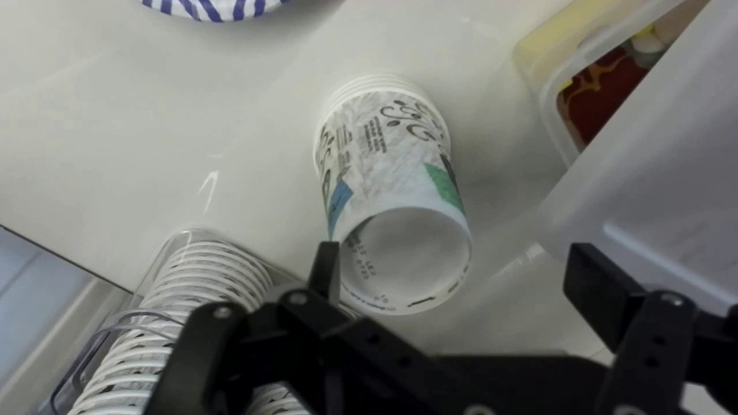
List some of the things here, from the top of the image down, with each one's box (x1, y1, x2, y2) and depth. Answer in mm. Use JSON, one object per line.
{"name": "white plastic lid", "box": [539, 0, 738, 314], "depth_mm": 186}
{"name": "translucent plastic bin", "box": [514, 0, 684, 166], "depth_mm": 217}
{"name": "white paper cup", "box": [313, 74, 472, 315], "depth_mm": 175}
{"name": "translucent plastic bin", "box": [39, 229, 298, 415], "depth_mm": 256}

